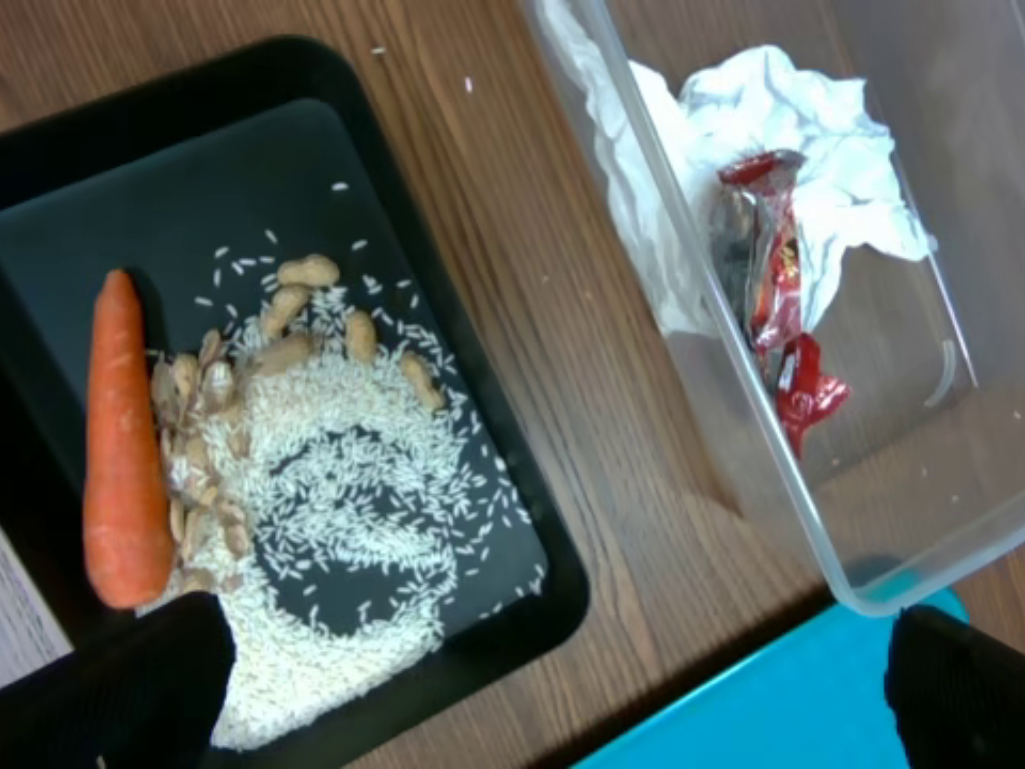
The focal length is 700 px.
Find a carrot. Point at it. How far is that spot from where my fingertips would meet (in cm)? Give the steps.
Where the fingertips would meet: pixel (556, 632), depth ≈ 9.5 cm
Carrot: pixel (129, 545), depth ≈ 26.9 cm
Forward = object depth − fingertip depth = 26.9 − 9.5 = 17.4 cm
Right of the fingertips ≈ -16.9 cm
Down from the fingertips ≈ 2.8 cm
Straight-line distance = √(forward² + right² + down²) = √(17.4² + (-16.9)² + 2.8²) = 24.4 cm
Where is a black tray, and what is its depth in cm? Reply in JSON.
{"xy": [7, 406], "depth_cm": 27.7}
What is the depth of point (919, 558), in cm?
29.0
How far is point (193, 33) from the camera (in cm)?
29.1
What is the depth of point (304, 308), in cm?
30.3
